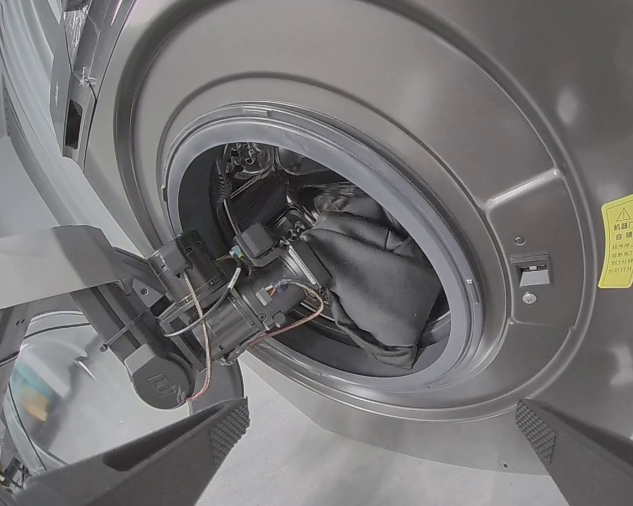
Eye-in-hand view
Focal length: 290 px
Operator: distance from camera to point [507, 121]?
Robot: 9.4 centimetres
Operator: Guess how far point [529, 128] is from the lens.
Robot: 8.9 centimetres
Operator: Point [464, 303] closer than point [322, 336]?
Robot: yep
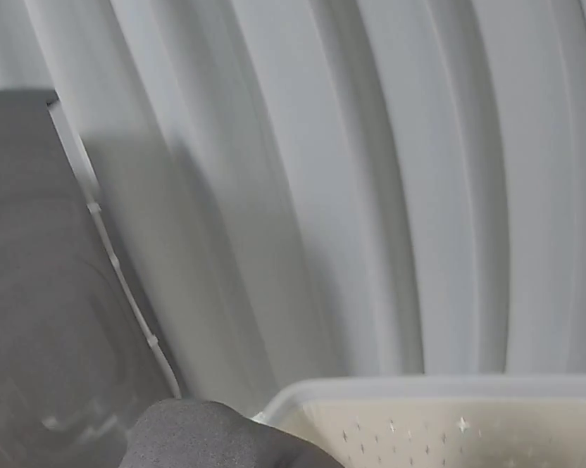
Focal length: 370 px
Operator: distance from camera to point [117, 140]?
Robot: 69.1 centimetres
Operator: Guess how far point [201, 88] is from the lens.
Robot: 63.8 centimetres
Operator: Point [1, 212] closer than point [396, 48]?
Robot: yep
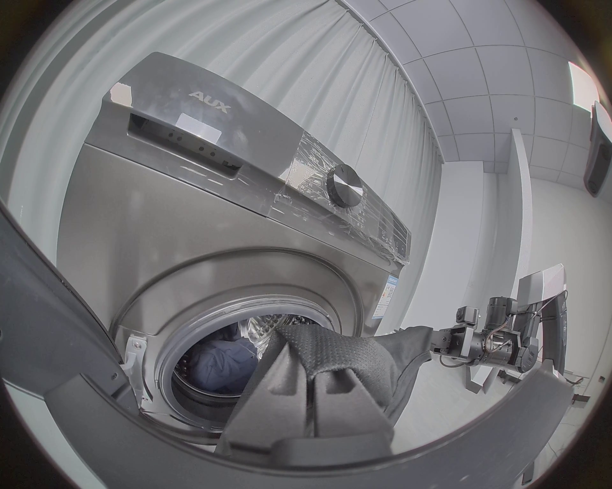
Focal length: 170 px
Operator: distance from camera to point [214, 228]?
Robot: 14.7 centimetres
Operator: Guess how far point [411, 138] is from the lens.
Robot: 135.2 centimetres
Operator: Point [389, 110] closer than point [301, 306]?
Robot: nope
